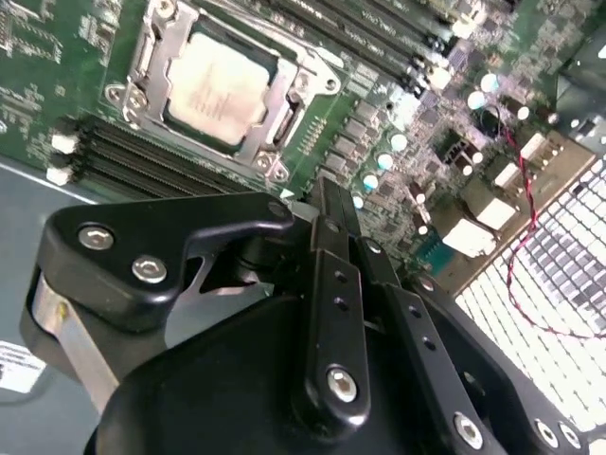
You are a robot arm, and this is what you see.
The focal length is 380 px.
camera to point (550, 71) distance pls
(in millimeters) 181 millimeters
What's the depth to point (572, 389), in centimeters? 13.6 centimeters
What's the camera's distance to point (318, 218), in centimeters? 12.1 centimeters
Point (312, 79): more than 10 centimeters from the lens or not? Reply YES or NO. YES
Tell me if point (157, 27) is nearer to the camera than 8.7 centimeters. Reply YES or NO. NO
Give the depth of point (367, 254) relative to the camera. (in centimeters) 11.7 centimeters
